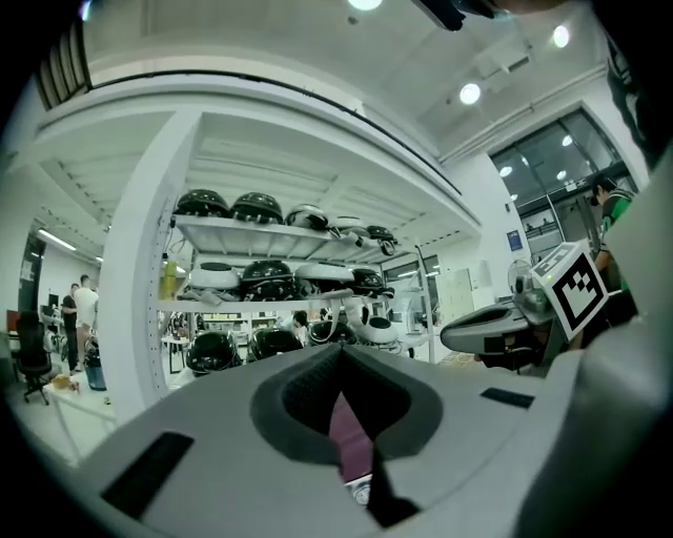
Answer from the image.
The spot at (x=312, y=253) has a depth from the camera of 134 cm.
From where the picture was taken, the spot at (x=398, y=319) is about 525 cm away.
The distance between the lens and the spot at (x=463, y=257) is 362 cm.
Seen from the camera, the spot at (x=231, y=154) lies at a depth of 125 cm.
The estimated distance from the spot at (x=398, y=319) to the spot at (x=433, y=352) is 425 cm.
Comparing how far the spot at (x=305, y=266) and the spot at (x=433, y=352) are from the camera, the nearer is the spot at (x=305, y=266).
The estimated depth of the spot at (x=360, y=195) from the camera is 223 cm.
